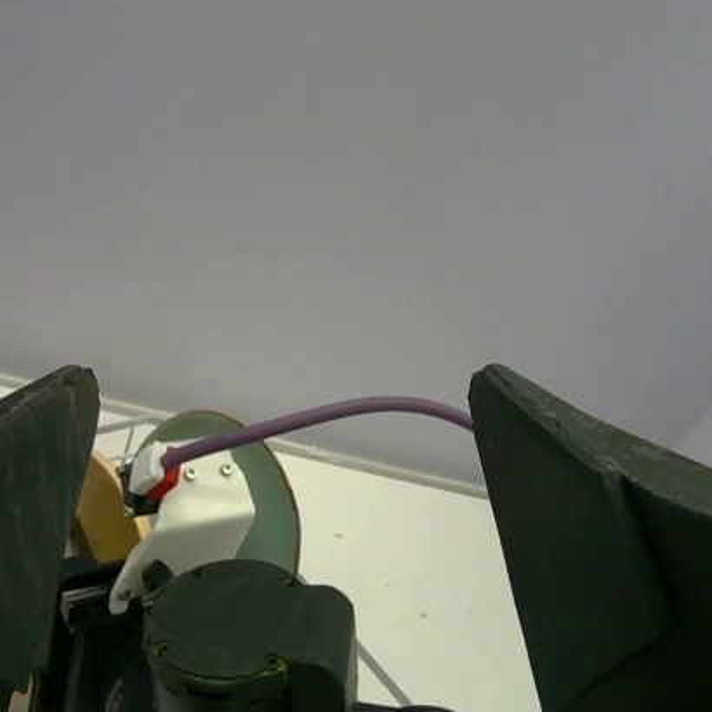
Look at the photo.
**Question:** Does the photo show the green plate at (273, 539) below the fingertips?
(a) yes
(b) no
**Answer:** (a)

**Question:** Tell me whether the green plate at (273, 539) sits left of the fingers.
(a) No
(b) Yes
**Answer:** (b)

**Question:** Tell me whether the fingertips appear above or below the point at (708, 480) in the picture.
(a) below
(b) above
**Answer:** (b)

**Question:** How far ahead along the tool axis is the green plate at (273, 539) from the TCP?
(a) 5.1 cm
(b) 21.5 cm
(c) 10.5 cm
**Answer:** (c)

